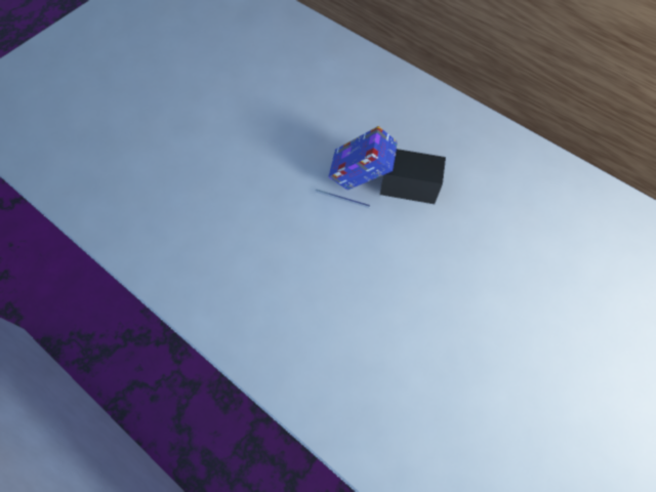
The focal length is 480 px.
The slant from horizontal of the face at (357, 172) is 90°.
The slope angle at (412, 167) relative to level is 0°.
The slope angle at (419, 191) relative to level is 90°.
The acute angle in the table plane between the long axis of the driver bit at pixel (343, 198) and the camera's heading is 71°.
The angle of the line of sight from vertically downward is 26°.
